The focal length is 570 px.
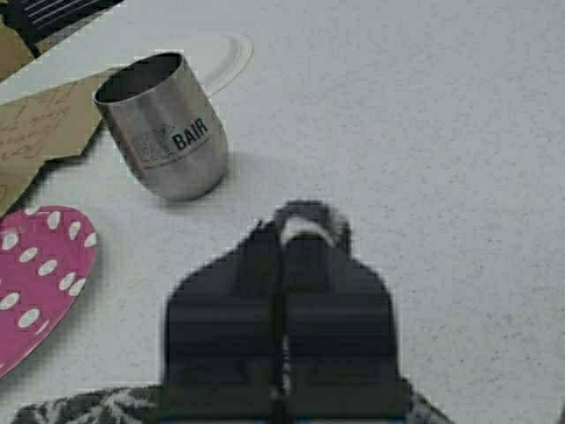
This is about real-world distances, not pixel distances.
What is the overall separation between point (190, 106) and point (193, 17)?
0.452 meters

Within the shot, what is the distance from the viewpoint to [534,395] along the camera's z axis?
0.248 metres

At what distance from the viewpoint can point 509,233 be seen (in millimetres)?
323

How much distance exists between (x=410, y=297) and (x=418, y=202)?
0.077 metres

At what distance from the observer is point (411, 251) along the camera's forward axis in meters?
0.336

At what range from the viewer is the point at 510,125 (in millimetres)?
397

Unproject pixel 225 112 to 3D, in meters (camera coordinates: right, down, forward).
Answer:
(-0.078, -0.083, 0.548)

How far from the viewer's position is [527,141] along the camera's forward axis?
379 mm

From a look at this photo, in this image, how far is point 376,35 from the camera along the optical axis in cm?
57.6

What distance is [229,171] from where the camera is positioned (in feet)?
1.523

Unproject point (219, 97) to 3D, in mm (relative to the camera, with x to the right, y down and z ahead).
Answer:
(-89, -102, 578)

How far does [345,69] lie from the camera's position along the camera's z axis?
540mm

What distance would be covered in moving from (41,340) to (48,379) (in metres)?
0.026

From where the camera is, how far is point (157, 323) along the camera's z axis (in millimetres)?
355

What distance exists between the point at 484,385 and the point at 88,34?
86.9cm

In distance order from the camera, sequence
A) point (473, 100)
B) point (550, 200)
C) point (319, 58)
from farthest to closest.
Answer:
point (319, 58) → point (473, 100) → point (550, 200)

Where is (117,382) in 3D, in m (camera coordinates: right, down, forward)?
(-0.109, 0.106, 0.327)

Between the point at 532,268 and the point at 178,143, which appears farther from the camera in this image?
the point at 178,143

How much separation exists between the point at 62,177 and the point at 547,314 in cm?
45.6

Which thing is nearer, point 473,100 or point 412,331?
point 412,331

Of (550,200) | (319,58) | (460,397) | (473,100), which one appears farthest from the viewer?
(319,58)

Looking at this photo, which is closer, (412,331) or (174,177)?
(412,331)

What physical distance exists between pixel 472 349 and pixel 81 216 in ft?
1.065
